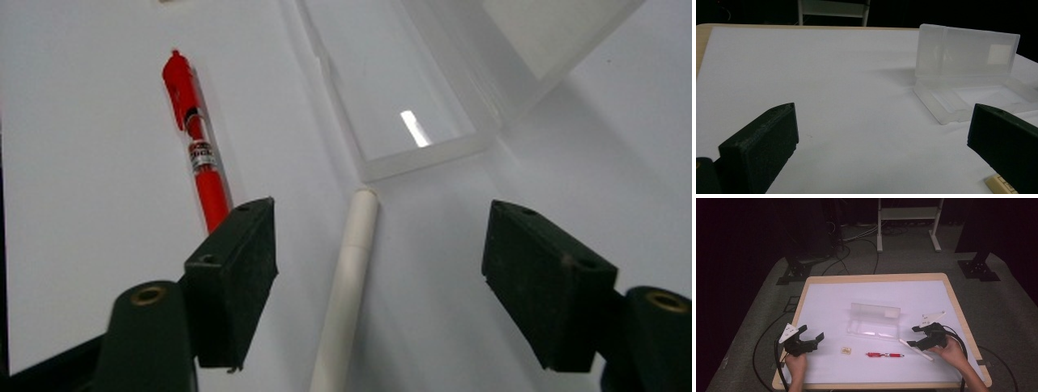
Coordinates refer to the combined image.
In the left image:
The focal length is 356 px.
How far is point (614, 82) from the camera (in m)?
0.199
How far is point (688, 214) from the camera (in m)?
0.161
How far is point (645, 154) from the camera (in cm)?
17.7
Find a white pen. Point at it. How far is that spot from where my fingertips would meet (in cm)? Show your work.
Where the fingertips would meet: pixel (373, 216), depth ≈ 11.2 cm
White pen: pixel (347, 286), depth ≈ 14.8 cm
Forward = object depth − fingertip depth = 14.8 − 11.2 = 3.6 cm
Right of the fingertips ≈ -0.8 cm
Down from the fingertips ≈ 3.1 cm
Total distance = √(forward² + right² + down²) = √(3.6² + (-0.8)² + 3.1²) = 4.8 cm
